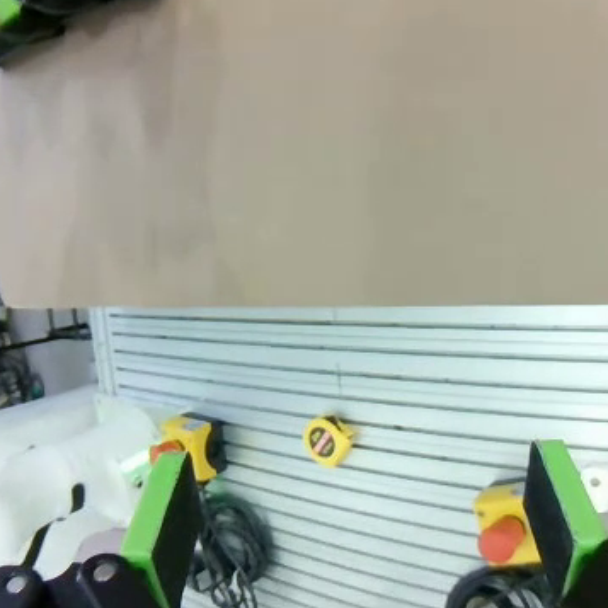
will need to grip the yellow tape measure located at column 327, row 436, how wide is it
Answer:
6.1 centimetres
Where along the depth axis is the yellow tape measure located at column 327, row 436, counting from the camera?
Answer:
73.7 centimetres
